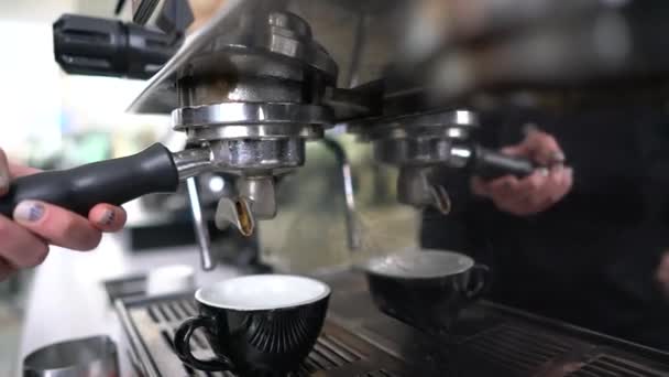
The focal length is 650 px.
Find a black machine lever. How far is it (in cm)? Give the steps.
Pixel: (110, 47)
Opposite edges: (54, 41), (173, 54)
Size in pixels = √((173 − 54)² + (54 − 41)²) = 120 px
True size ≈ 8.0 cm
Depth = focal length × true size ÷ size in pixels = 650 × 8.0 ÷ 120 = 43.3 cm
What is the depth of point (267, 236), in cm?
63.3
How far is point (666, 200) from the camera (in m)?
0.434
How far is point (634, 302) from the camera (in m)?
0.445
